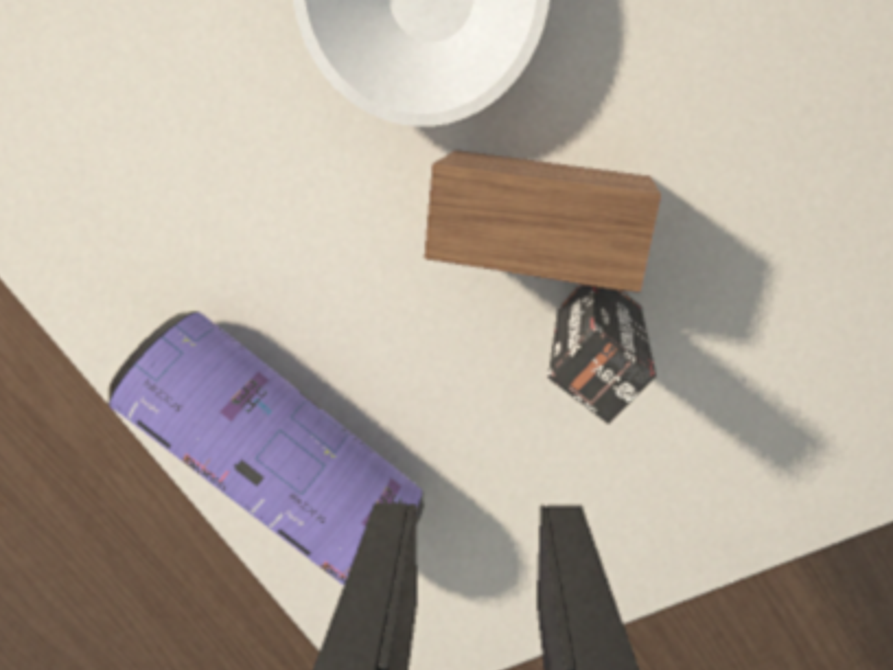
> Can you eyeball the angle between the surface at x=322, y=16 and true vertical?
Around 48°
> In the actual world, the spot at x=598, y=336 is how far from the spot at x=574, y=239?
Around 4 cm
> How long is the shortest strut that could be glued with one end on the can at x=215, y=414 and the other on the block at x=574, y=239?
Around 9 cm
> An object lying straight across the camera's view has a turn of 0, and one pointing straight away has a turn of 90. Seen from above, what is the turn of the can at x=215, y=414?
Around 39°
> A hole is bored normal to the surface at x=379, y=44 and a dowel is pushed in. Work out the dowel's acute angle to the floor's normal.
Around 42°
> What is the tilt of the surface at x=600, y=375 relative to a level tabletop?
Around 0°
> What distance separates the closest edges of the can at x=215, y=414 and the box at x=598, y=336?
Around 10 cm
